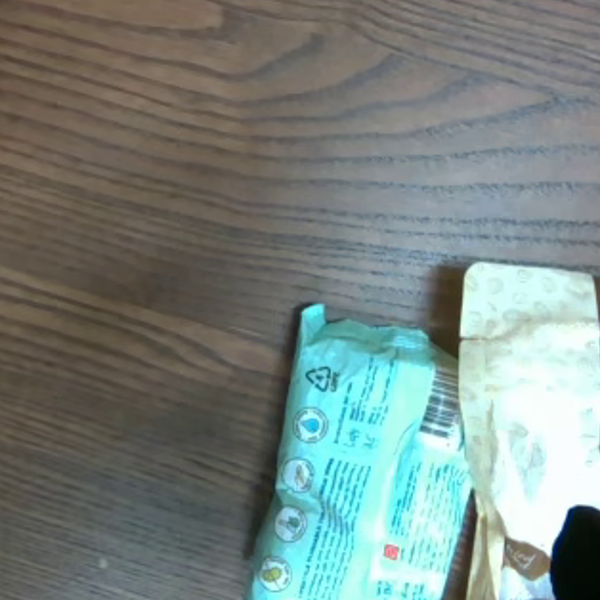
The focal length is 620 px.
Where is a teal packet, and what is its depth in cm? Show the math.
Pixel: (362, 528)
Endpoints: (277, 470), (463, 506)
Span in pixels = √((463 − 277)² + (506 − 470)²) = 189 px
Actual span ≈ 7.0 cm
Distance = focal length × actual span / span in pixels = 620 × 7.0 / 189 = 23.0 cm
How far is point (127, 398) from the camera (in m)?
0.256
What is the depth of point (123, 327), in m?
0.254
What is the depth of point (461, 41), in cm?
23.5
